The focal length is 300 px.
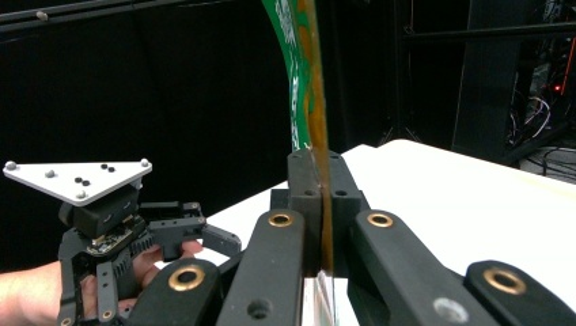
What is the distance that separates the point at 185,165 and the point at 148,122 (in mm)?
200

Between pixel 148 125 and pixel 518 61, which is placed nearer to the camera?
pixel 148 125

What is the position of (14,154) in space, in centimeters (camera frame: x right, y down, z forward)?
(-81.4, -2.6, 87.3)

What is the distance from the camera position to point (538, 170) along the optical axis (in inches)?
56.58

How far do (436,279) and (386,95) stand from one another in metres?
1.500

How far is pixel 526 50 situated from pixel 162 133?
5.468 ft

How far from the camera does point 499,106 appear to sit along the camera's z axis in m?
1.308

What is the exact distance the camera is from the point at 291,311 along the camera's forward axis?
46 mm

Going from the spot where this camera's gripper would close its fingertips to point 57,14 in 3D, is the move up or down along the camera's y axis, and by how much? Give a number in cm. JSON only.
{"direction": "up", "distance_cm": 41.4}

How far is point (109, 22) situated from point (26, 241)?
2.428 ft

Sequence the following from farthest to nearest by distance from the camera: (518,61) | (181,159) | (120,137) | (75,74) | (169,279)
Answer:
(518,61)
(181,159)
(120,137)
(75,74)
(169,279)

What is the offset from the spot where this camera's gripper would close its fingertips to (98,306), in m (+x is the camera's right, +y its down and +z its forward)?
(-0.134, 0.089, 0.082)

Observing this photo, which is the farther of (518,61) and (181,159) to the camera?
(518,61)

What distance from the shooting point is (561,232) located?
0.311m

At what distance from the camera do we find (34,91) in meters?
0.853

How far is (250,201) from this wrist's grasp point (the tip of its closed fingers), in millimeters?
399

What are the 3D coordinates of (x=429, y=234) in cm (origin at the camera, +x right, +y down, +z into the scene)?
(17.0, 8.6, 35.2)

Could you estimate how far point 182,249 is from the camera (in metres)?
0.275

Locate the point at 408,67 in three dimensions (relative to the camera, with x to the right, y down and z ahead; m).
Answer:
(0.549, -0.434, 1.337)

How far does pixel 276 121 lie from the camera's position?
4.111 feet

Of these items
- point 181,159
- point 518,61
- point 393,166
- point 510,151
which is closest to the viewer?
point 393,166

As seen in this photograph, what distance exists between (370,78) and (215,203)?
3.021 ft

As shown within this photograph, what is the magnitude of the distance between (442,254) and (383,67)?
123.1cm

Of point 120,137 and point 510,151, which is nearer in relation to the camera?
point 120,137

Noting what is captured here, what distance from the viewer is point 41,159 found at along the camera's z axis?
2.969 ft

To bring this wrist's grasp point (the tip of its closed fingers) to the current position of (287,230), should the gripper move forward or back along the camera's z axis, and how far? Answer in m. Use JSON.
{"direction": "back", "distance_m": 0.044}

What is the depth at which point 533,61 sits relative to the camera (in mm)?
1416
